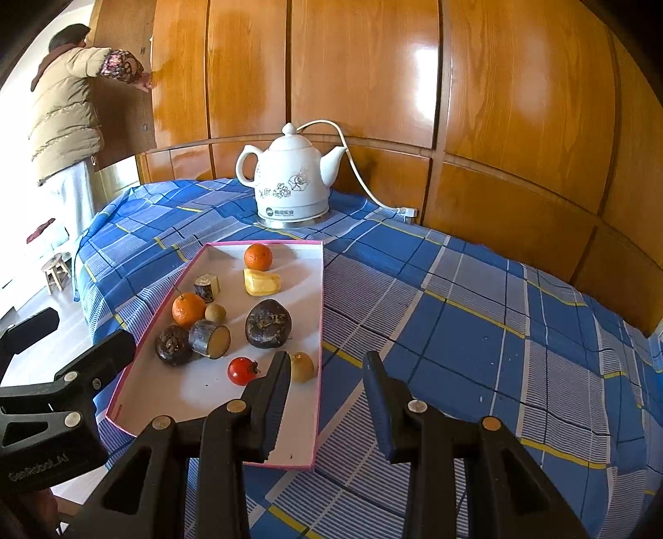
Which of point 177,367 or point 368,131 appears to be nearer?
point 177,367

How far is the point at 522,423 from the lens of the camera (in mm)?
174

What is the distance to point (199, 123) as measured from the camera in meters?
0.716

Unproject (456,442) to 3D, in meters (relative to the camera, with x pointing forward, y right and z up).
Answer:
(0.064, 0.042, -0.049)

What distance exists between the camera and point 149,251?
1.312 feet

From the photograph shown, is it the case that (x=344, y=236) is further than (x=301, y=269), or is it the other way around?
(x=344, y=236)

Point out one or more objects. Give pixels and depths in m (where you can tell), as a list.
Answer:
- shallow pink-rimmed tray (320, 290)
- checked cloth (477, 315): 0.298 m

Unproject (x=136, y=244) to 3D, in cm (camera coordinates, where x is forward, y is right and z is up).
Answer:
(45.0, -42.6, 10.1)

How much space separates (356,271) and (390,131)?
330 mm

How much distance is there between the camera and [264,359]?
0.237 metres

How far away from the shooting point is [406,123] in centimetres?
41.9

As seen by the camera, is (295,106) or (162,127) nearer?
(295,106)

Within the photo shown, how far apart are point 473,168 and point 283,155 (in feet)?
1.199

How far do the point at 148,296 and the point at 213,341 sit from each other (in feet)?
0.494

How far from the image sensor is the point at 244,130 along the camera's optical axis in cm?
64.2

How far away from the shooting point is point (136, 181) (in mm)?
2222

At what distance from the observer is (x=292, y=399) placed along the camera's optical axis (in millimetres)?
205

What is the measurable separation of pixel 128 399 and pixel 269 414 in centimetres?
20.8
